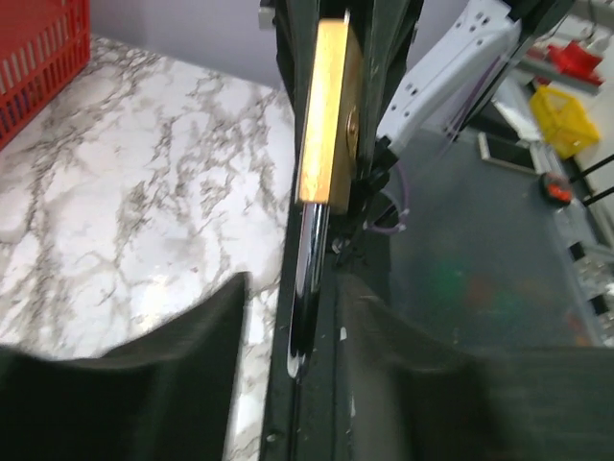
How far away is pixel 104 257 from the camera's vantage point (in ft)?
1.44

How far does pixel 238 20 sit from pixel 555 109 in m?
2.96

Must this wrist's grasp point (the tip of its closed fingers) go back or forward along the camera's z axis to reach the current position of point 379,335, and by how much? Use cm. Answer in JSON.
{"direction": "back", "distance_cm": 6.4}

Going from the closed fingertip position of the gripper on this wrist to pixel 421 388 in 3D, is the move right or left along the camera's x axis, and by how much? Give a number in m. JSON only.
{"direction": "right", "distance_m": 0.019}

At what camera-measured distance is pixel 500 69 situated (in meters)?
0.67

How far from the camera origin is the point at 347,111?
11.1 cm

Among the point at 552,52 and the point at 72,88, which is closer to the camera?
the point at 72,88

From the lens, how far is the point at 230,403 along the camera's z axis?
10.7cm

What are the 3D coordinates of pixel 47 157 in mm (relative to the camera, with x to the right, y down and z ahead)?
(-347, -103, 492)

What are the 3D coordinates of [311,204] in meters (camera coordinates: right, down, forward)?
(0.000, -0.009, 0.105)

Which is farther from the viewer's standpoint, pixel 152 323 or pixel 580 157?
pixel 580 157

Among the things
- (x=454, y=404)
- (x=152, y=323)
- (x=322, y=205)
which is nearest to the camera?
(x=454, y=404)

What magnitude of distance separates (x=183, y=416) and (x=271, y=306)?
404mm

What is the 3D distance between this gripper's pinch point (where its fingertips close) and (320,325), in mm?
342

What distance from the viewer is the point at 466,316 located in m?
0.55

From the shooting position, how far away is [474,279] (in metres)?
0.59

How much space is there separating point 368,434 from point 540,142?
1030 millimetres

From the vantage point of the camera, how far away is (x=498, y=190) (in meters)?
0.75

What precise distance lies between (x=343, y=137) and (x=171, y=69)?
667mm

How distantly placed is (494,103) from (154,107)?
2.498 feet

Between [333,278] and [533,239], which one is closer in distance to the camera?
[333,278]

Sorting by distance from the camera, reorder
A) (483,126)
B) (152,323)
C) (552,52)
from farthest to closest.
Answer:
(552,52) → (483,126) → (152,323)

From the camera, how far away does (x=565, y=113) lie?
2.73 metres

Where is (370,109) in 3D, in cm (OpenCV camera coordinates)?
(2.3, -4.6, 13.9)

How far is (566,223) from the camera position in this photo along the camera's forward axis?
755 mm

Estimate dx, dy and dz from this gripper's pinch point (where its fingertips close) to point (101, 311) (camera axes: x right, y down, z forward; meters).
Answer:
(-0.221, 0.065, 0.257)
